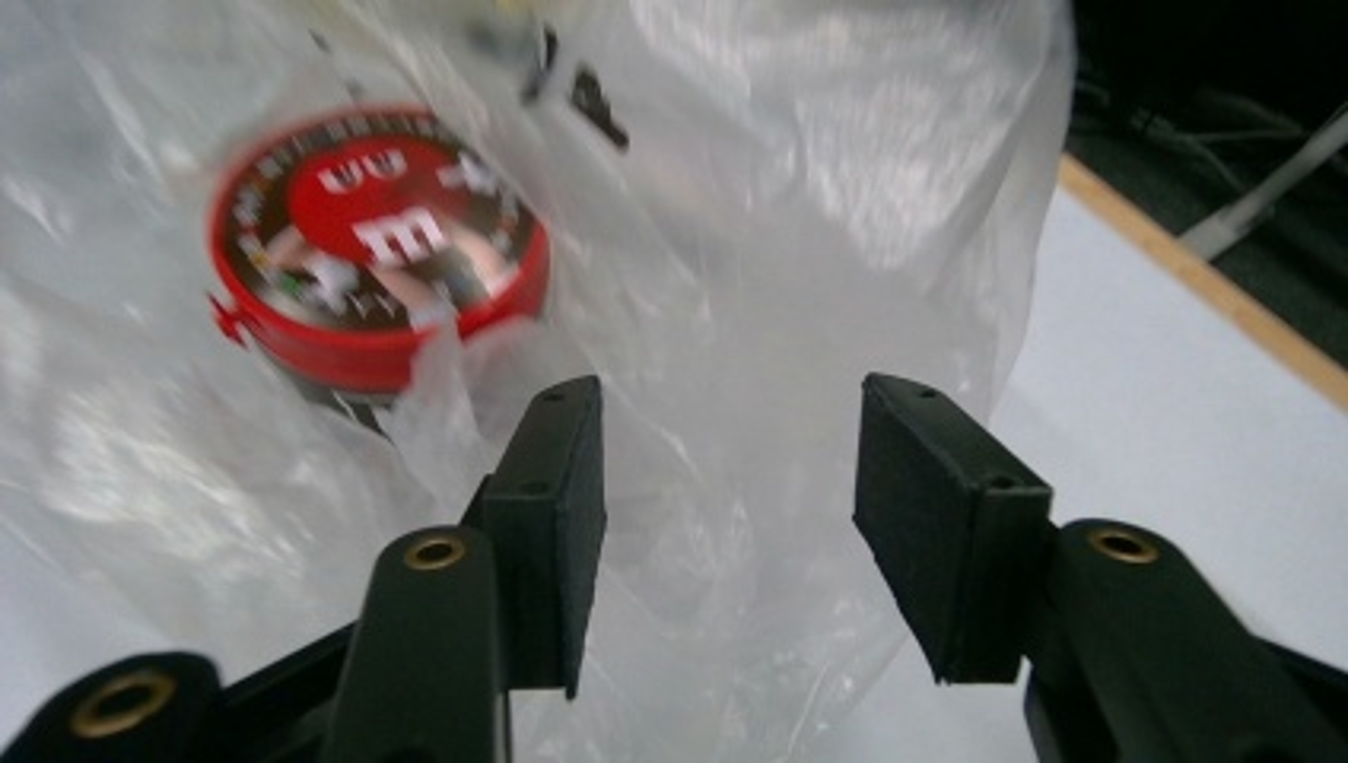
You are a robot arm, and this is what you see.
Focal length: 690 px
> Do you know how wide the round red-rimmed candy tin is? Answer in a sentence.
The true width of the round red-rimmed candy tin is 59 millimetres.
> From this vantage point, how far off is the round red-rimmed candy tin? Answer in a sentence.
The camera's distance to the round red-rimmed candy tin comes out to 129 millimetres.
